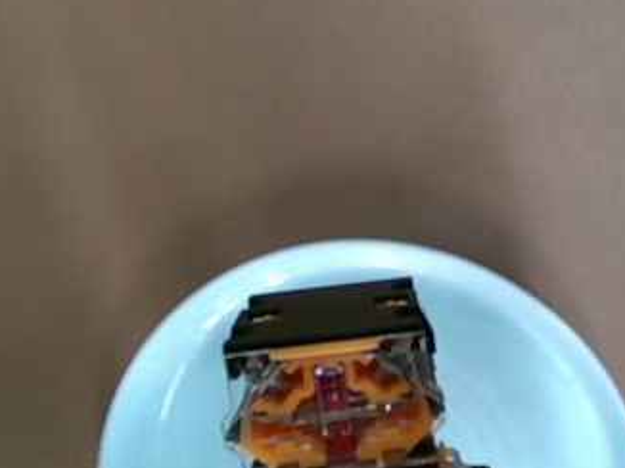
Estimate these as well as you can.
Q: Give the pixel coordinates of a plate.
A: <576, 421>
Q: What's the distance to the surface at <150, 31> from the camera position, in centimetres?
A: About 26.0 cm.
